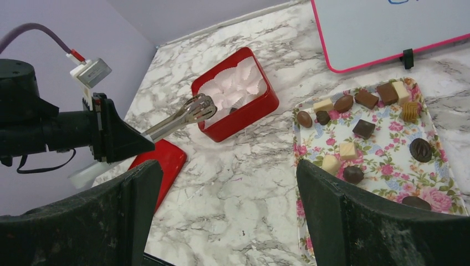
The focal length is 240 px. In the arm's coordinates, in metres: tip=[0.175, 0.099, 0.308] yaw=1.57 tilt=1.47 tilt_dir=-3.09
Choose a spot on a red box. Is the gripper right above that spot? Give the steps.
Red box: at (260, 107)
Going straight down, the gripper lands at: (330, 239)
Gap right in the picture ≈ -0.082 m
Gap up in the picture ≈ 0.266 m
Picture right, in the arm's axes = (cos(yaw), sin(yaw)) = (cos(1.57), sin(1.57)) = (0.001, 1.000)
Picture up, in the arm's axes = (-sin(yaw), cos(yaw)) = (-1.000, 0.001)
Move = gap right * picture right + gap up * picture up = -0.082 * (0.001, 1.000) + 0.266 * (-1.000, 0.001) = (-0.266, -0.082) m
New position = tip + move = (0.175, 0.099) + (-0.266, -0.082) = (-0.091, 0.017) m
Length of the move = sqrt((-0.266)^2 + (-0.082)^2) = 0.278 m
Lined up (within 0.02 m)? 0.278 >= 0.02, so no
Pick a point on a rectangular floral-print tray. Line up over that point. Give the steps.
Rectangular floral-print tray: at (398, 177)
Going straight down, the gripper lands at: (330, 239)
Gap right in the picture ≈ 0.116 m
Gap up in the picture ≈ 0.074 m
Picture right, in the arm's axes = (cos(yaw), sin(yaw)) = (cos(1.57), sin(1.57)) = (0.001, 1.000)
Picture up, in the arm's axes = (-sin(yaw), cos(yaw)) = (-1.000, 0.001)
Move = gap right * picture right + gap up * picture up = 0.116 * (0.001, 1.000) + 0.074 * (-1.000, 0.001) = (-0.074, 0.116) m
New position = tip + move = (0.175, 0.099) + (-0.074, 0.116) = (0.101, 0.215) m
Length of the move = sqrt((-0.074)^2 + 0.116^2) = 0.138 m
Lined up before the move (within 0.02 m)? 0.138 >= 0.02, so no
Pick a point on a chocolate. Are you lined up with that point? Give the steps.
Chocolate: at (420, 146)
Going straight down, the gripper lands at: (330, 239)
Gap right in the picture ≈ 0.154 m
Gap up in the picture ≈ 0.107 m
Picture right, in the arm's axes = (cos(yaw), sin(yaw)) = (cos(1.57), sin(1.57)) = (0.001, 1.000)
Picture up, in the arm's axes = (-sin(yaw), cos(yaw)) = (-1.000, 0.001)
Move = gap right * picture right + gap up * picture up = 0.154 * (0.001, 1.000) + 0.107 * (-1.000, 0.001) = (-0.107, 0.154) m
New position = tip + move = (0.175, 0.099) + (-0.107, 0.154) = (0.068, 0.253) m
Length of the move = sqrt((-0.107)^2 + 0.154^2) = 0.188 m
Lined up (within 0.02 m)? 0.188 >= 0.02, so no
